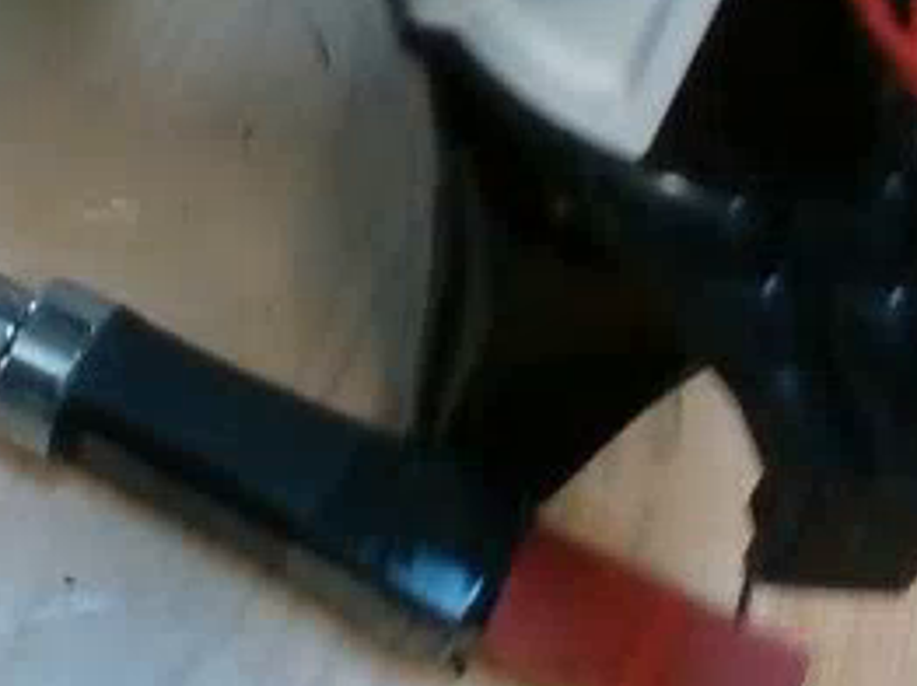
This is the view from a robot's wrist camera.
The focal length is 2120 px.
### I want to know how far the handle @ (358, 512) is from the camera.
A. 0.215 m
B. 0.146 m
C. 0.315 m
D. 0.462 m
C

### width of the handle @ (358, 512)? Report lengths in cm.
2.5 cm

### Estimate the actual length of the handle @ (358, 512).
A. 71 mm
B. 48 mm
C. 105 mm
A

